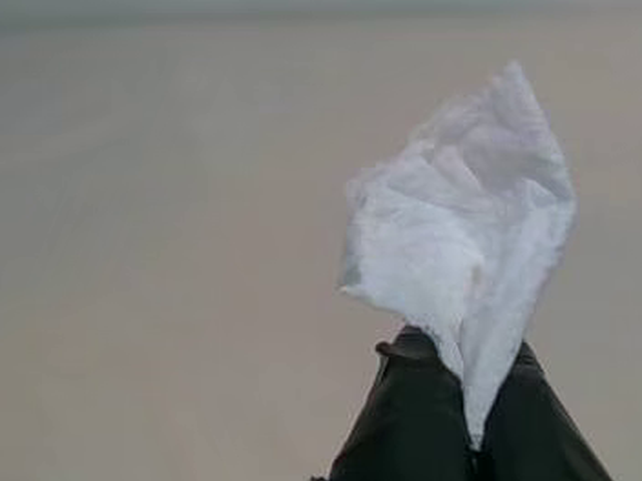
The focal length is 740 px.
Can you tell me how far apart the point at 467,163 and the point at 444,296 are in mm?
27

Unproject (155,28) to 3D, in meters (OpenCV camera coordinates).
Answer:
(-0.202, -0.263, 0.936)

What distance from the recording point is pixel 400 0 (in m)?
0.876

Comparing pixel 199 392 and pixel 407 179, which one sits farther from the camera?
pixel 199 392

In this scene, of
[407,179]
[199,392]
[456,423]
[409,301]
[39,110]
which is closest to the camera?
[456,423]

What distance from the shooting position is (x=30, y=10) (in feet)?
3.191

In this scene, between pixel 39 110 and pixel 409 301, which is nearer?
pixel 409 301

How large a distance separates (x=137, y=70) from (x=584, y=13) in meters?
0.506

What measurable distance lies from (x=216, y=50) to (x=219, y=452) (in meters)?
0.578

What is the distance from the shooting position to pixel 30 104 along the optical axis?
0.818 meters

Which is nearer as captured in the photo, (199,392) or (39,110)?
(199,392)

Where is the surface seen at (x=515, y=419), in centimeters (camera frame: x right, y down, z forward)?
(1.9, 1.8, 7.1)

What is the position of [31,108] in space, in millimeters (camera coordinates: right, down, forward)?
(-305, -141, 814)

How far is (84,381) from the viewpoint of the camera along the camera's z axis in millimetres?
446

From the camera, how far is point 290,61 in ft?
2.660

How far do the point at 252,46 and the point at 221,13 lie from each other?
10.5 centimetres

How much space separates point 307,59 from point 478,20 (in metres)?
0.202

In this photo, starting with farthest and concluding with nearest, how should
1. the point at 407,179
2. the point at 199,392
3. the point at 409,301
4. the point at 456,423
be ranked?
the point at 199,392 → the point at 407,179 → the point at 409,301 → the point at 456,423

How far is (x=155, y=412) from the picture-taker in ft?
1.363

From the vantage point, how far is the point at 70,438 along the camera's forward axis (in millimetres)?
412

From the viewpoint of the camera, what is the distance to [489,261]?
9.7 cm

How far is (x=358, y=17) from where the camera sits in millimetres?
887
